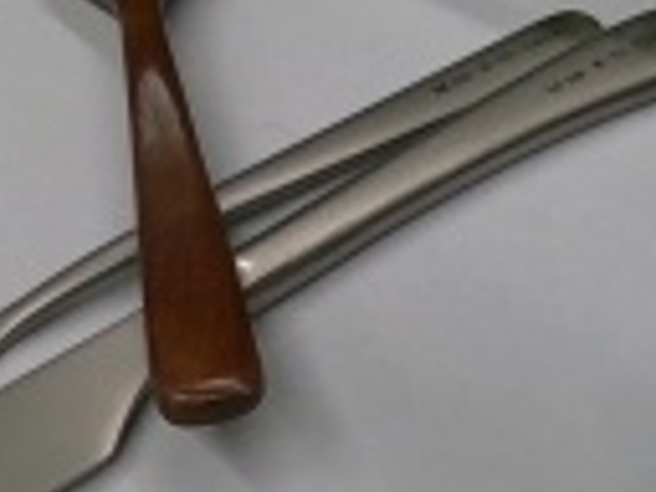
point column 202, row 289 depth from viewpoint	166 mm.
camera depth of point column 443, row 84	212 mm.
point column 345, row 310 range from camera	181 mm.
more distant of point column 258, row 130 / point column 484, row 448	Point column 258, row 130.
